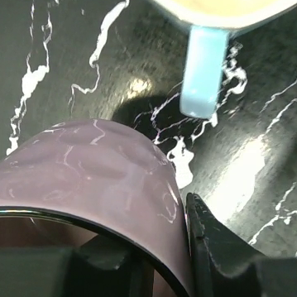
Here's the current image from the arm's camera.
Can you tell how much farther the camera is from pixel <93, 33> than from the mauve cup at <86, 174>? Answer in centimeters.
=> 13.7 centimetres.
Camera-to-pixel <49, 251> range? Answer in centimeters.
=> 3.5 centimetres.
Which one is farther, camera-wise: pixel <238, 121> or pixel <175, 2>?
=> Pixel <238, 121>.
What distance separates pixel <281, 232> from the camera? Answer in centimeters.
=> 24.1 centimetres.
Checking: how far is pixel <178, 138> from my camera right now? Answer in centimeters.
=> 23.8 centimetres.
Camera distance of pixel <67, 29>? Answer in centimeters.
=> 23.4 centimetres.
